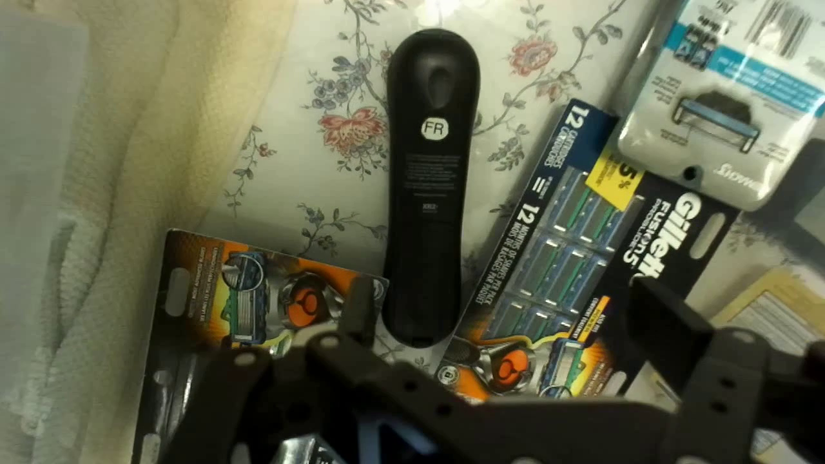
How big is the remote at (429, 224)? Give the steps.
Actual size ≈ 19.2 cm
Endpoints: (426, 348), (434, 29)
Size in the image = √((434 - 426)² + (348 - 29)²) = 319 px
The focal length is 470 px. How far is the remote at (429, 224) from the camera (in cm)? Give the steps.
Depth = focal length × actual size / size in the image = 470 × 19.2 / 319 = 28.3 cm
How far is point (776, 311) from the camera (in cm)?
31.0
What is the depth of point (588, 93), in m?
0.281
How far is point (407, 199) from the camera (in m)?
0.272
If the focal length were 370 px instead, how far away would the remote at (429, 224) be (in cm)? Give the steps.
Depth = focal length × actual size / size in the image = 370 × 19.2 / 319 = 22.3 cm
